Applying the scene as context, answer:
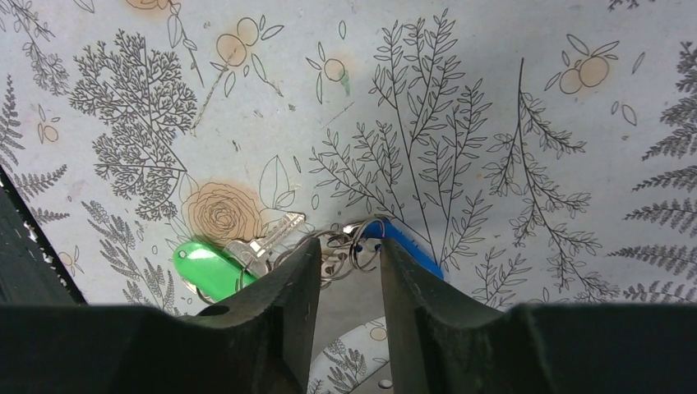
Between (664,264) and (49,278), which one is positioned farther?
(49,278)

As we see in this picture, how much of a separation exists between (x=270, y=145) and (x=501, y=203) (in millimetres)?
102

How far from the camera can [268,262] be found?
178mm

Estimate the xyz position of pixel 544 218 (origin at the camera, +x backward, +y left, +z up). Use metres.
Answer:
(-0.150, -0.082, -0.008)

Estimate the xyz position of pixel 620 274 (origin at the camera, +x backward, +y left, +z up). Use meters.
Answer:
(-0.155, -0.119, -0.032)

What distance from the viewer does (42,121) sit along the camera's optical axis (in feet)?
0.539

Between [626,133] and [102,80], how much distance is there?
0.703 ft

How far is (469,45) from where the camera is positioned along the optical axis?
128mm

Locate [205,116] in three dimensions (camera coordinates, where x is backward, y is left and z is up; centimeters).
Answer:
(-15.3, 6.3, 3.6)

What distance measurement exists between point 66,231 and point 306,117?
15.0 centimetres

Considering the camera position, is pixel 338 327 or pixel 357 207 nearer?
pixel 357 207

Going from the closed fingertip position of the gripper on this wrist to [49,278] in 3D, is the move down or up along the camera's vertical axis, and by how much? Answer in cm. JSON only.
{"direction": "down", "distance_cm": 2.7}

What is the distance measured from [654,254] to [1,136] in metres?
0.304

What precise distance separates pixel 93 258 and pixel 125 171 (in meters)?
0.063

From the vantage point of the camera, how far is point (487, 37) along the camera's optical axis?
0.126 meters

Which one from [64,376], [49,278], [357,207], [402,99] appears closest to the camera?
[64,376]

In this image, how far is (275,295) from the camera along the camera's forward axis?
3.36 inches

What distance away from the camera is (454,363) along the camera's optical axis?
0.157 feet

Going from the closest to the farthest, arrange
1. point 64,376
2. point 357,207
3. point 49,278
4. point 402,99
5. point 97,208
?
point 64,376, point 402,99, point 357,207, point 97,208, point 49,278

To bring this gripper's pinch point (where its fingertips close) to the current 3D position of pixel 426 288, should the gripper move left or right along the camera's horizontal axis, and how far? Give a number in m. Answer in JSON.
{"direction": "right", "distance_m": 0.020}

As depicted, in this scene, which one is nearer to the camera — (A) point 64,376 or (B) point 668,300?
(A) point 64,376

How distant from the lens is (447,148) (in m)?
0.144

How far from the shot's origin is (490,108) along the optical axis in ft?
0.445

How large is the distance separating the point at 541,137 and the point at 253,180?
122 mm

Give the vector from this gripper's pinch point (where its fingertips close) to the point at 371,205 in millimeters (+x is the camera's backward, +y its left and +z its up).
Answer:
(-9, -9, 16)

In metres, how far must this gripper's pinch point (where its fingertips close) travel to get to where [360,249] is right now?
0.018

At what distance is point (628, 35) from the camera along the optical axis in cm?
12.0
